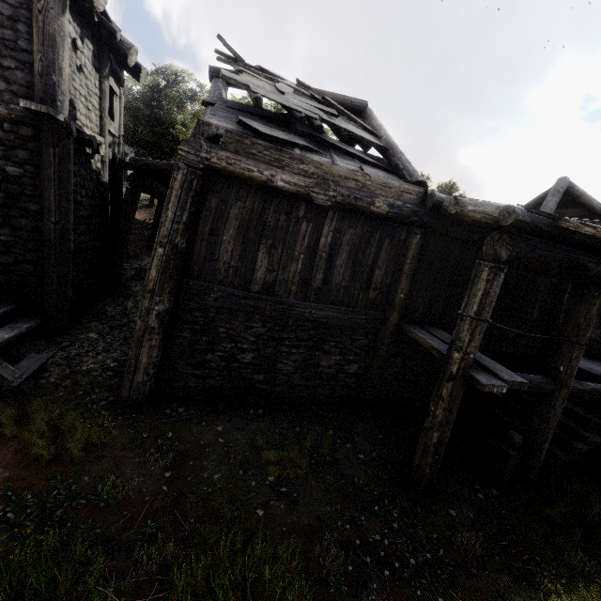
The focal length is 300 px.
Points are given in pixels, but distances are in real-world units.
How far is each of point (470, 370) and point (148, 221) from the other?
63.9 ft

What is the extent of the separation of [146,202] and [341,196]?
23338 mm

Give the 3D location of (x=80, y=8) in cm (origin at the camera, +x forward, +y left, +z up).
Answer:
(699, 512, 678)

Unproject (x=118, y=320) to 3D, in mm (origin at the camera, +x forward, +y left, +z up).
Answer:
(8469, 5121, -569)

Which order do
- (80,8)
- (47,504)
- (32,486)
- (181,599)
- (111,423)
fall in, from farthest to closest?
1. (80,8)
2. (111,423)
3. (32,486)
4. (47,504)
5. (181,599)

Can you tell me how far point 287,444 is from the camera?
573cm

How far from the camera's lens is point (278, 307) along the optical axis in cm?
628

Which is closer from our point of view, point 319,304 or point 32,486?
point 32,486

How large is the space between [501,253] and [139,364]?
21.6ft

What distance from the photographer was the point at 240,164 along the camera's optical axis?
5.57 metres

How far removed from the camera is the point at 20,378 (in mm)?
5586

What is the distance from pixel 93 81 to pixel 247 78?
474 cm

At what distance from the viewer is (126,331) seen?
803 centimetres

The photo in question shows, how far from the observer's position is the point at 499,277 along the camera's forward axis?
4.76m

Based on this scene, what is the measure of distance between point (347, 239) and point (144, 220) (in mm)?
16729

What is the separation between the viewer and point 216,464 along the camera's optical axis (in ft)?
16.3

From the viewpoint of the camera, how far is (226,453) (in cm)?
526

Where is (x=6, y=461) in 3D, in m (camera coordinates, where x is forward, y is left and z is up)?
(4.27, 4.19, -2.29)

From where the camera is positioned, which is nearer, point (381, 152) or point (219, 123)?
point (219, 123)

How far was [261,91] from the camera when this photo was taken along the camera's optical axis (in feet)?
21.2

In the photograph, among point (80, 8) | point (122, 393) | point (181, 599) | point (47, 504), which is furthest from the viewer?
point (80, 8)

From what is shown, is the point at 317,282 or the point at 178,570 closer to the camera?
the point at 178,570

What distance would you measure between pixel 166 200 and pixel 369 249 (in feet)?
13.6
